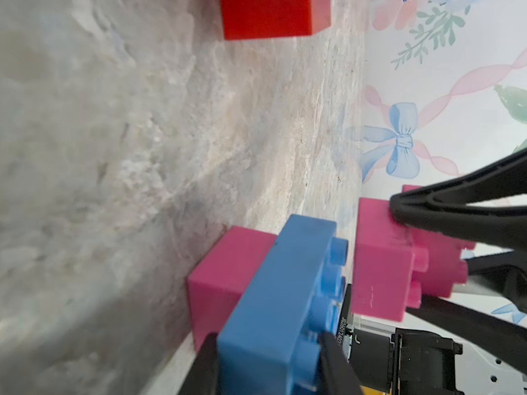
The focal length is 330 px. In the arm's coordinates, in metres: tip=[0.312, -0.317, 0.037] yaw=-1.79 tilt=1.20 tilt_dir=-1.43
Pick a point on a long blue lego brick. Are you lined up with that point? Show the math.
Long blue lego brick: pixel (279, 308)
Going straight down, the gripper lands at: (208, 327)
Gap right in the image ≈ -0.004 m
Gap up in the image ≈ 0.014 m
Image right, in the arm's axes = (cos(yaw), sin(yaw)) = (cos(-1.79), sin(-1.79)) = (-0.217, -0.976)
Image up, in the arm's axes = (-sin(yaw), cos(yaw)) = (0.976, -0.217)
Move = gap right × image right + gap up × image up = -0.004 × (-0.217, -0.976) + 0.014 × (0.976, -0.217) = (0.015, 0.001) m
Goal = tip + move = (0.312, -0.317) + (0.015, 0.001) = (0.327, -0.316) m
Length of the move = √(0.015² + 0.001²) = 0.015 m
Lined up (within 0.02 m)? 0.015 < 0.02, so yes
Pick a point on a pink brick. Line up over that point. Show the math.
Pink brick: pixel (225, 277)
Going straight down, the gripper lands at: (208, 327)
Gap right in the image ≈ 0.003 m
Gap up in the image ≈ 0.015 m
Image right, in the arm's axes = (cos(yaw), sin(yaw)) = (cos(-1.79), sin(-1.79)) = (-0.217, -0.976)
Image up, in the arm's axes = (-sin(yaw), cos(yaw)) = (0.976, -0.217)
Move = gap right × image right + gap up × image up = 0.003 × (-0.217, -0.976) + 0.015 × (0.976, -0.217) = (0.014, -0.006) m
Goal = tip + move = (0.312, -0.317) + (0.014, -0.006) = (0.326, -0.323) m
Length of the move = √(0.014² + (-0.006)²) = 0.015 m
Lined up already (within 0.02 m)? 0.015 < 0.02, so yes
